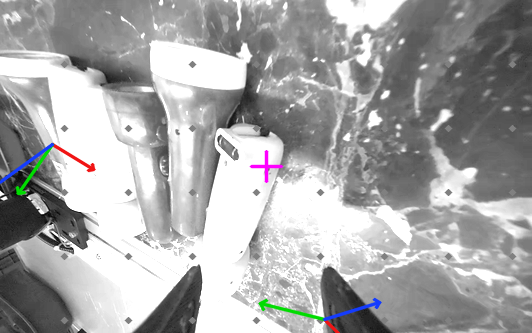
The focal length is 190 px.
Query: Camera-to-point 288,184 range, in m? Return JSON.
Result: {"answer_m": 0.134}
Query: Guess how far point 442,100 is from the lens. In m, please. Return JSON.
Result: {"answer_m": 0.088}
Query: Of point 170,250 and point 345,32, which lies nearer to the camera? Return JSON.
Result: {"answer": "point 345,32"}
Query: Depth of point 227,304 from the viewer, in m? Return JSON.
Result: {"answer_m": 0.215}
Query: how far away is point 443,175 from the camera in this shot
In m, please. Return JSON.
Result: {"answer_m": 0.097}
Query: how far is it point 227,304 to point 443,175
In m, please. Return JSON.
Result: {"answer_m": 0.228}
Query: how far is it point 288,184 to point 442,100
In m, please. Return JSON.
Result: {"answer_m": 0.090}
